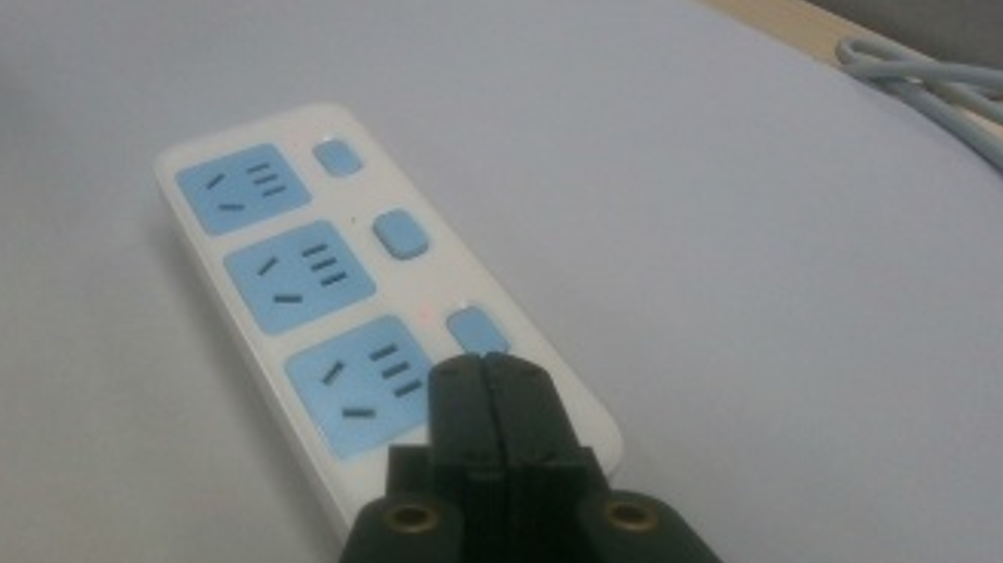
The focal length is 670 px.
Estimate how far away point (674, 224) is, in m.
0.250
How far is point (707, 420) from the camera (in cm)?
20.3
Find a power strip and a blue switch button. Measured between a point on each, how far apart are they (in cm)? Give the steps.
Power strip: at (359, 295), depth ≈ 18.6 cm
Blue switch button: at (472, 325), depth ≈ 18.2 cm
Difference across the image ≈ 3.2 cm
Depth difference = 18.6 - 18.2 = 0.4 cm
Distance = √(difference across the image² + depth difference²) = √(3.2² + 0.4²) = 3.2 cm
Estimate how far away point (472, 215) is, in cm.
24.8
